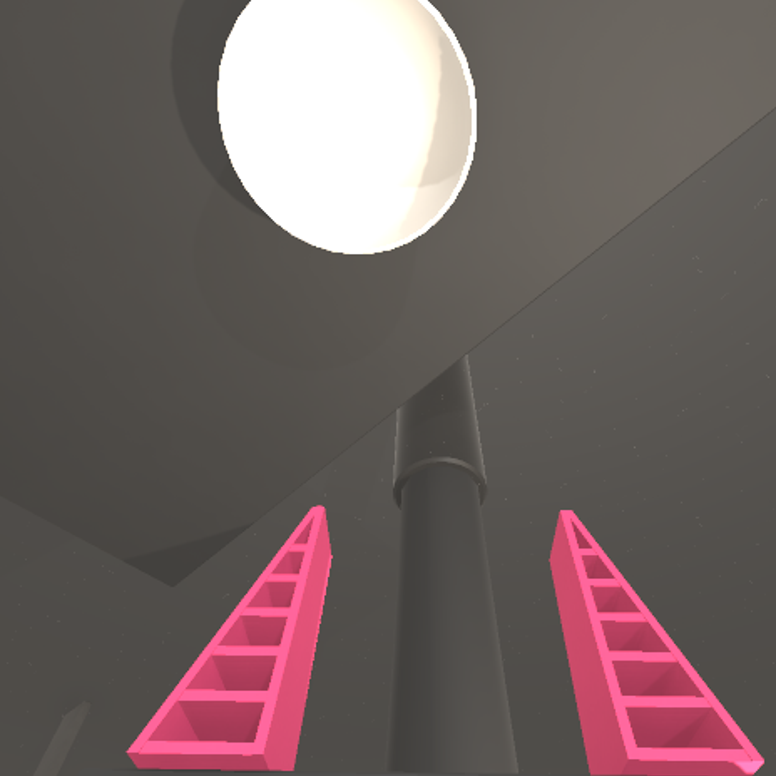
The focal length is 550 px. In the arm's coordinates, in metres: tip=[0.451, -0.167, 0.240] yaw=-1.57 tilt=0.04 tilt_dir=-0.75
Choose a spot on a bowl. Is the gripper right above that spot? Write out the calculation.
Bowl: at (347, 107)
Spot straight below the gripper: (427, 218)
Offset right in the image ≈ -0.051 m
Offset up in the image ≈ 0.057 m
Image right, in the arm's axes = (cos(yaw), sin(yaw)) = (cos(-1.57), sin(-1.57)) = (0.001, -1.000)
Image up, in the arm's axes = (-sin(yaw), cos(yaw)) = (1.000, 0.001)
Move = offset right * image right + offset up * image up = -0.051 * (0.001, -1.000) + 0.057 * (1.000, 0.001) = (0.057, 0.051) m
Target = tip + move = (0.451, -0.167) + (0.057, 0.051) = (0.508, -0.116) m
Distance to move = sqrt(0.057^2 + 0.051^2) = 0.076 m
Lined up (within 0.02 m)? 0.076 >= 0.02, so no
